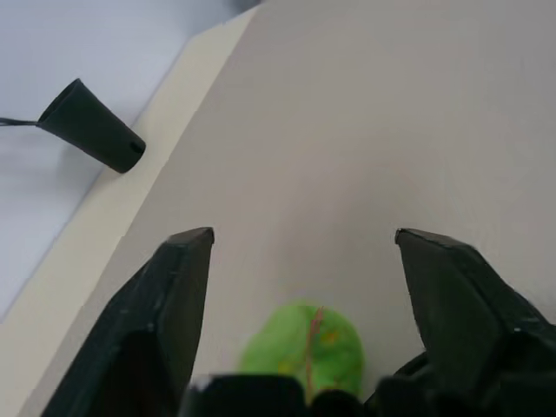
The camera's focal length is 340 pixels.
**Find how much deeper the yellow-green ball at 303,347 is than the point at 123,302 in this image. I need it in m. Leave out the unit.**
0.115

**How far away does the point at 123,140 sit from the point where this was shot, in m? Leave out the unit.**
0.526

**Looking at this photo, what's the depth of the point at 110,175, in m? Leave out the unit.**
0.589

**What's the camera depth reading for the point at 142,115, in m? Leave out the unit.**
0.665

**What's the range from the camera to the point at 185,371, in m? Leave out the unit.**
0.070

